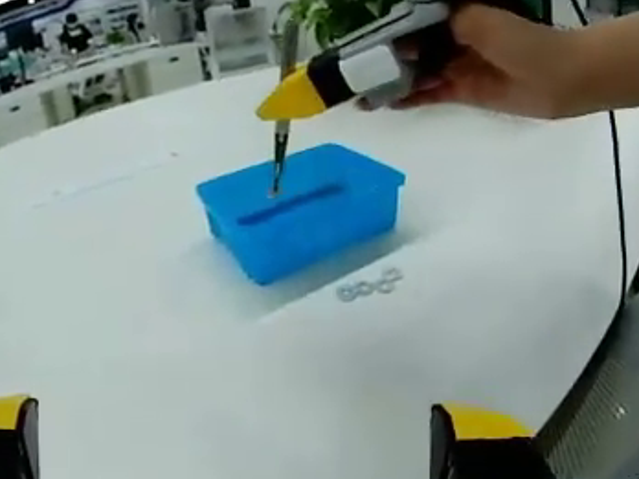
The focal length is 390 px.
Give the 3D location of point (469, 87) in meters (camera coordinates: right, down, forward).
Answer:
(0.099, -0.093, 0.221)

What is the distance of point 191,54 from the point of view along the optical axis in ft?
7.72

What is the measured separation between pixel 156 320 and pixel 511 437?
266mm

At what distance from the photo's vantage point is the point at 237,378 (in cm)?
23.8

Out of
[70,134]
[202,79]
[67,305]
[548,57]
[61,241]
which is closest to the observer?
[548,57]

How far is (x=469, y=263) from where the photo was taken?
1.072 ft

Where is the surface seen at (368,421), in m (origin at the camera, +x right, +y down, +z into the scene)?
(0.033, 0.107, 0.212)

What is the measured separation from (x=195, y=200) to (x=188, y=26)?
310.7cm

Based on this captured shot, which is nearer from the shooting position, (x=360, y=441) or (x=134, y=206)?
(x=360, y=441)

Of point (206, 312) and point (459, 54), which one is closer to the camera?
point (459, 54)

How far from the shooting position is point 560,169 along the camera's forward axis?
18.63 inches

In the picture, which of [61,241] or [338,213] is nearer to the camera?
[338,213]

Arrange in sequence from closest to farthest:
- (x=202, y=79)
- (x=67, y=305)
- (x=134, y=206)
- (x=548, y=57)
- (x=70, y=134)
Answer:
(x=548, y=57) < (x=67, y=305) < (x=134, y=206) < (x=70, y=134) < (x=202, y=79)

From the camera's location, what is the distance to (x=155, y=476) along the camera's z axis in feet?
0.58

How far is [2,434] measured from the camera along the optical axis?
0.201ft

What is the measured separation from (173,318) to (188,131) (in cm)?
48.4

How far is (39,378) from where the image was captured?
0.22 m

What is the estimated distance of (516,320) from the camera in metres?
0.27

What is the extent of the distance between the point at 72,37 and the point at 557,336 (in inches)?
220.49

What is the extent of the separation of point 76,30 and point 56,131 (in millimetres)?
4574

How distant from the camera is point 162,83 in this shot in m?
2.35

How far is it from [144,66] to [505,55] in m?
2.72

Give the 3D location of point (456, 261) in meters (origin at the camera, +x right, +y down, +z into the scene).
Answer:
(0.122, 0.020, 0.330)
